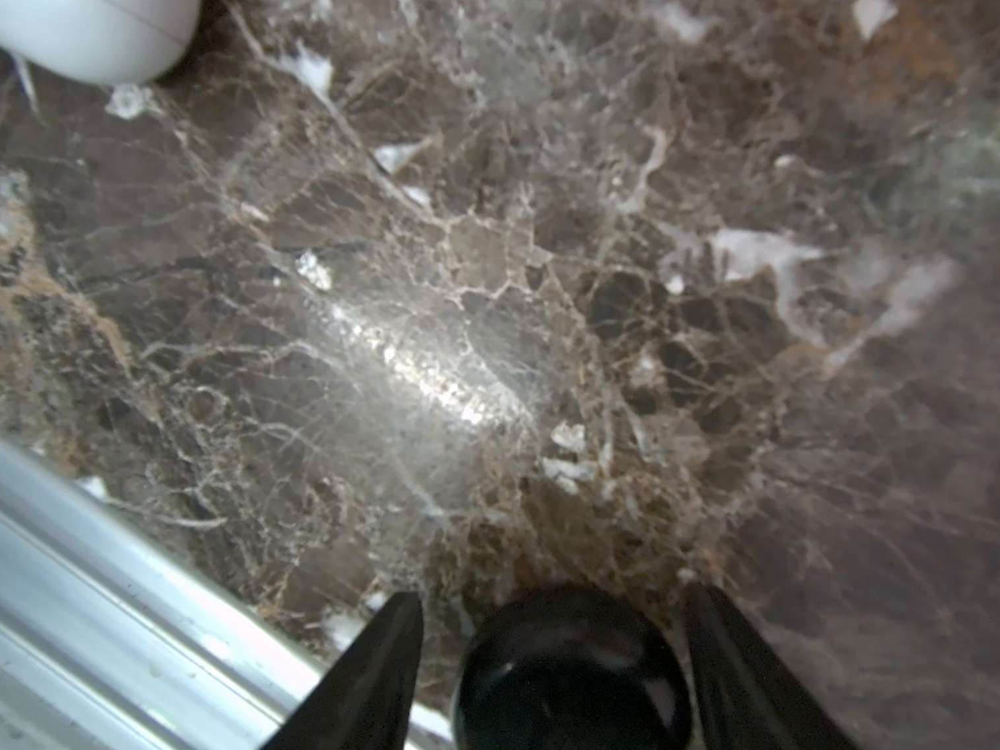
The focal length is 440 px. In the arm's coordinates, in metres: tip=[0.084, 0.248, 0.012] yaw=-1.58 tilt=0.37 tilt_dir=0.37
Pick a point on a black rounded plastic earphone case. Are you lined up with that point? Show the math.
Black rounded plastic earphone case: at (550, 702)
Spot straight below the gripper: (550, 617)
Error right in the image ≈ 0.003 m
Error up in the image ≈ -0.006 m
Image right, in the arm's axes = (cos(yaw), sin(yaw)) = (cos(-1.58), sin(-1.58)) = (-0.009, -1.000)
Image up, in the arm's axes = (-sin(yaw), cos(yaw)) = (1.000, -0.009)
Move = error right × image right + error up × image up = 0.003 × (-0.009, -1.000) + (-0.006) × (1.000, -0.009) = (-0.006, -0.003) m
Goal = tip + move = (0.084, 0.248) + (-0.006, -0.003) = (0.078, 0.245) m
Distance to move = √((-0.006)² + (-0.003)²) = 0.007 m
Lined up (within 0.02 m)? 0.007 < 0.02, so yes
